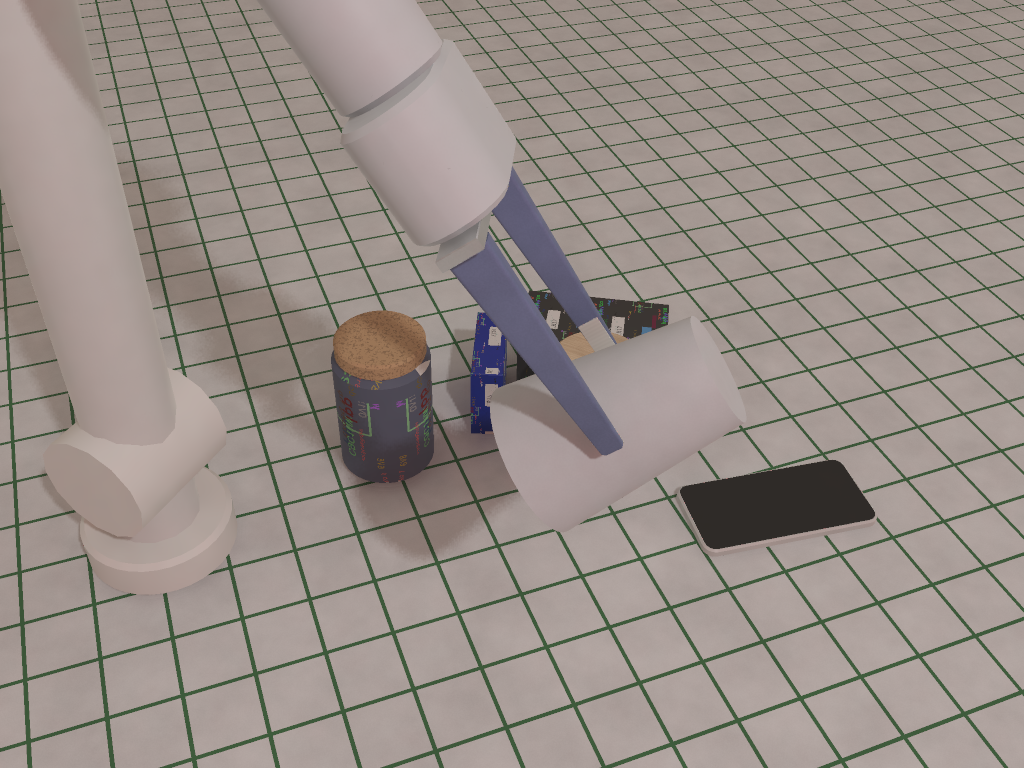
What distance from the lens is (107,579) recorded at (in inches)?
31.44

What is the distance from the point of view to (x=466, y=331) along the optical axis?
1.05 m

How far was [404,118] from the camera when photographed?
1.362 feet

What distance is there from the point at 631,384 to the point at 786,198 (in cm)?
81.8

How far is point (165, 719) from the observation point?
726 millimetres

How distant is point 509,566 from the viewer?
2.725ft

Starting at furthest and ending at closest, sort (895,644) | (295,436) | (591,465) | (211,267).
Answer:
(211,267), (295,436), (895,644), (591,465)

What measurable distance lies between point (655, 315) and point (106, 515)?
48.7 centimetres

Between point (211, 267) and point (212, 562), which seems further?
point (211, 267)

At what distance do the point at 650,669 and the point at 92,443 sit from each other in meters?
0.42

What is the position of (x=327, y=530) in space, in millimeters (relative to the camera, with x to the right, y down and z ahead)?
(-147, 117, 854)

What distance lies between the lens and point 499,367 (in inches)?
35.45

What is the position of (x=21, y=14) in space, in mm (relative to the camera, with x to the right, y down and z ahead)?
(-244, -184, 533)

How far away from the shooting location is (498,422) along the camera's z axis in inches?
20.62

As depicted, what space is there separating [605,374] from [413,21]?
0.601ft

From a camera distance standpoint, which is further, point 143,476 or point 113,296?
point 143,476

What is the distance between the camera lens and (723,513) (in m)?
0.87
